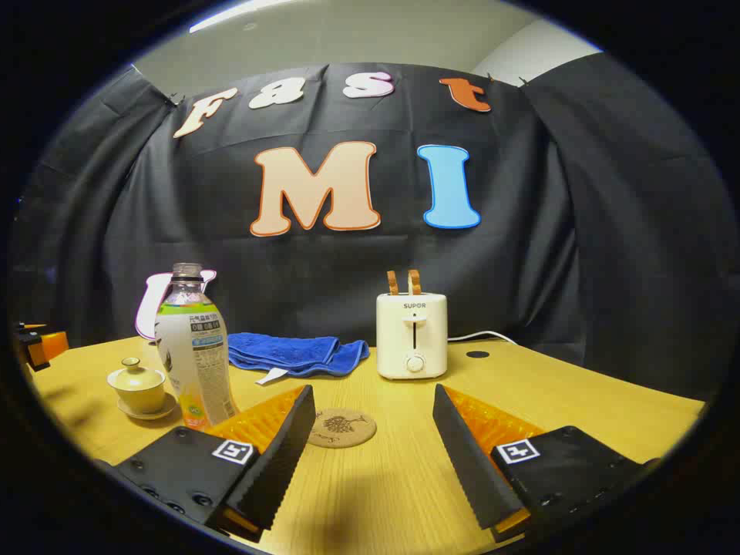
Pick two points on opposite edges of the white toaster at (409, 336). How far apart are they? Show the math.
Actual span ≈ 12.7 cm
Opposite edges: (376, 336), (447, 336)
Span in pixels = 447 − 376 = 71 px
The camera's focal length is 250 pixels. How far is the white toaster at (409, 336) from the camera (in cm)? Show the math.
Depth = focal length × actual span / span in pixels = 250 × 12.7 / 71 = 44.7 cm
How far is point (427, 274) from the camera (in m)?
0.75
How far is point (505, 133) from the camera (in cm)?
72.2
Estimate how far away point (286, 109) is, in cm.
71.9
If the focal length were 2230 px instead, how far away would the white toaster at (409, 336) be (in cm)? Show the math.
Depth = focal length × actual span / span in pixels = 2230 × 12.7 / 71 = 398.9 cm
